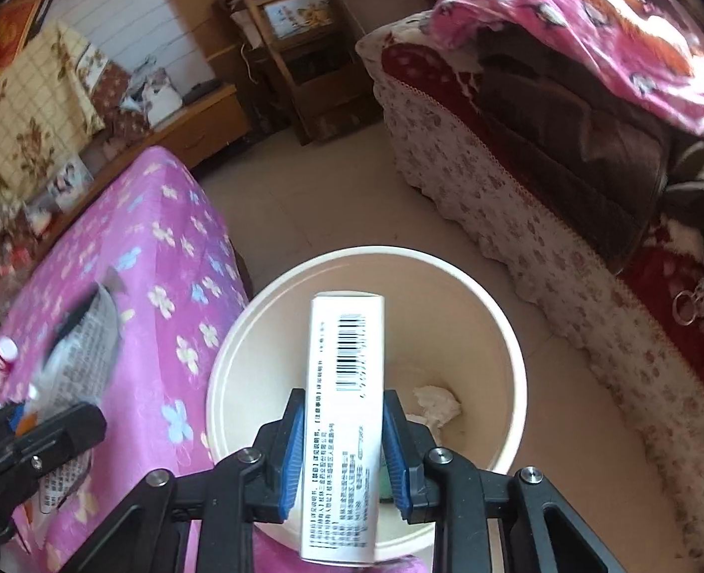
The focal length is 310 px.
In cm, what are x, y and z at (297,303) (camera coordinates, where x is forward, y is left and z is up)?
(30.5, 5.4, -1.7)

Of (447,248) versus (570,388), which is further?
(447,248)

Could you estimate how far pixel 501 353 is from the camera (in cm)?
20.6

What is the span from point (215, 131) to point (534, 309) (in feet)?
4.51

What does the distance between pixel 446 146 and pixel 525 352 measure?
1.383 ft

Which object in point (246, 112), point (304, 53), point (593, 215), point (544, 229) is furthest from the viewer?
point (246, 112)

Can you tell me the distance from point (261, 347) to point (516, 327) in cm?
49.9

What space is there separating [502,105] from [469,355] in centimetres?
29.7

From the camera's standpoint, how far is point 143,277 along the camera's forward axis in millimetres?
253

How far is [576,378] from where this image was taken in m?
0.45

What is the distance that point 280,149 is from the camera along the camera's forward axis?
1.32m

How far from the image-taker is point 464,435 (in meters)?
0.36

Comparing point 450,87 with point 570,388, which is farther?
point 570,388

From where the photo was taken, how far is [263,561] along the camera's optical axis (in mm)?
149

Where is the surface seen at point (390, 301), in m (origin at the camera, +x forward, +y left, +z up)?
(0.316, -0.040, -0.016)

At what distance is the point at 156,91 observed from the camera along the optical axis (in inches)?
42.21

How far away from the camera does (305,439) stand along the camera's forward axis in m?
0.09

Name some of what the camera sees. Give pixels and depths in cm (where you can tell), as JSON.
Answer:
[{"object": "bin", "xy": [483, 313], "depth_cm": 22.4}, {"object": "tall white barcode box", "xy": [344, 413], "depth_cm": 9.2}, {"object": "pouch", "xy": [79, 358], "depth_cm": 20.0}, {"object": "small white bottle", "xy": [3, 354]}]
